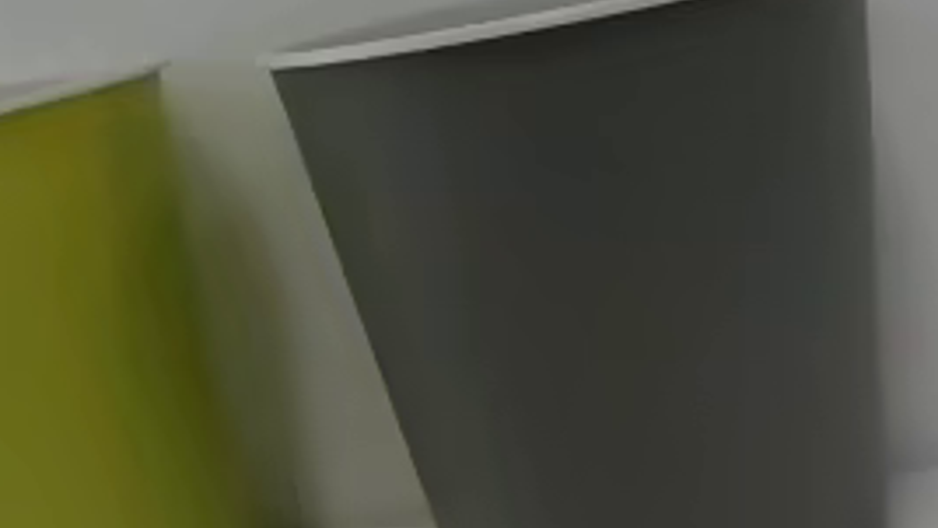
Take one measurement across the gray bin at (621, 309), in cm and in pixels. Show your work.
Real size ≈ 16.2 cm
Edges: (395, 399), (873, 294)
Apparent size = √((873 - 395)² + (399 - 294)²) = 489 px
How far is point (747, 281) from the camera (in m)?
0.412
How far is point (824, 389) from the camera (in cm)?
44.4
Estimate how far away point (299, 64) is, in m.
0.399
